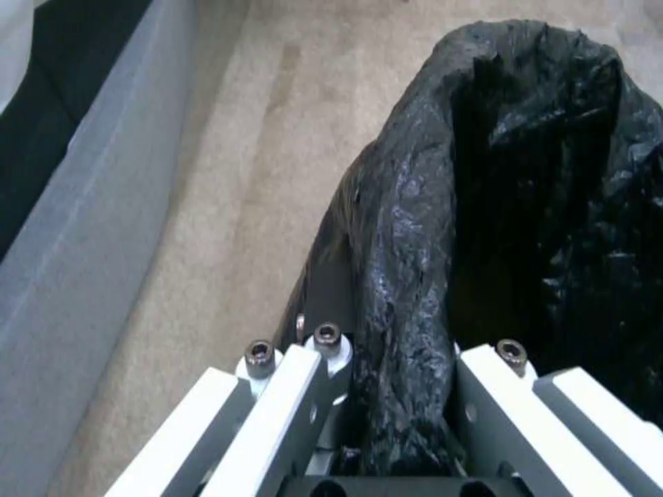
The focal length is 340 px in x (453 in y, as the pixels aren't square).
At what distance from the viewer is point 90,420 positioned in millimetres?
450

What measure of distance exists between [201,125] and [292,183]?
0.233 meters

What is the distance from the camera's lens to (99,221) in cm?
42.8

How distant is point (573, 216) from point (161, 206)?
0.580m

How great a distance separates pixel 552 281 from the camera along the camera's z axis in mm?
199

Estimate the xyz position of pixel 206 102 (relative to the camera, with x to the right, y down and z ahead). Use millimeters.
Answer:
(-278, -246, 733)

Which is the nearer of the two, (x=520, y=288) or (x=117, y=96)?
(x=520, y=288)

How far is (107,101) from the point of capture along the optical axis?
1.491ft

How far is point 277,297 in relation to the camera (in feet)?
1.750

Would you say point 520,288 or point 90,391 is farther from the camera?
point 90,391

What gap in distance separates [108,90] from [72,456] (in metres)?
0.367

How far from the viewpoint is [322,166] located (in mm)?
657

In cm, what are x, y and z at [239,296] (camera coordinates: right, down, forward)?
(-15.0, 5.1, 53.3)

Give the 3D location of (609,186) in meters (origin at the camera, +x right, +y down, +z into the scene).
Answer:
(0.140, -0.025, 0.171)

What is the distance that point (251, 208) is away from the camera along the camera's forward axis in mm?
609

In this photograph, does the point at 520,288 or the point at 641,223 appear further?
the point at 520,288

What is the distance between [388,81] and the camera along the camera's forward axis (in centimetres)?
77.8

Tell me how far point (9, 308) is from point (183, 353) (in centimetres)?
20.3

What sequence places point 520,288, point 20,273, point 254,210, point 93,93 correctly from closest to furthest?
point 520,288
point 20,273
point 93,93
point 254,210

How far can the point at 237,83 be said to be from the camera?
0.764 meters

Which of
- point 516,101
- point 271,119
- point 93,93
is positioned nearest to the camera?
point 516,101

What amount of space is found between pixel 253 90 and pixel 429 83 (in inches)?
27.60

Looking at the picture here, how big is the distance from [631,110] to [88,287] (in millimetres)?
528
